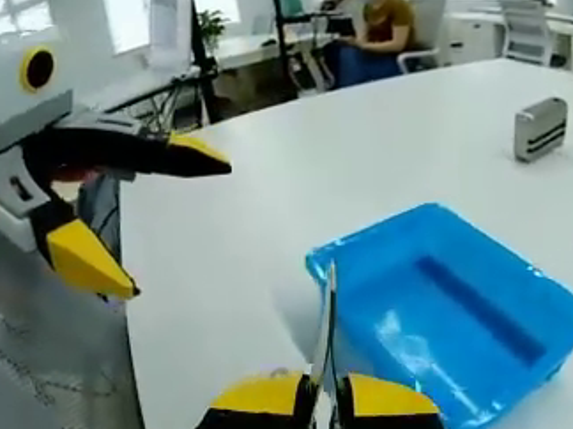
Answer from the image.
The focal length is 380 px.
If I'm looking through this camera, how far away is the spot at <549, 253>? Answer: Depth: 278 millimetres.
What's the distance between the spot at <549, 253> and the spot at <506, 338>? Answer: Somewhere around 118 millimetres.
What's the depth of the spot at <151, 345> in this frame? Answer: 282 millimetres or so.
